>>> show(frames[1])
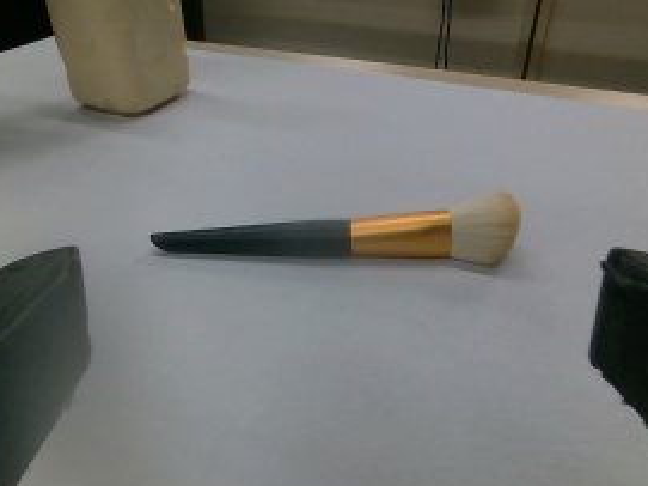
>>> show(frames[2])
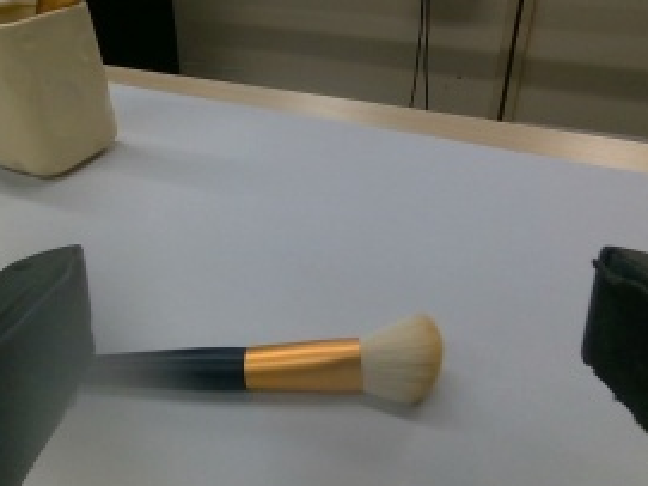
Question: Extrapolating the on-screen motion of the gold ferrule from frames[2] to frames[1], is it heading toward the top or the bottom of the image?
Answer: the top

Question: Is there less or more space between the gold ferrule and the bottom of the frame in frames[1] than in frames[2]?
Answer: more

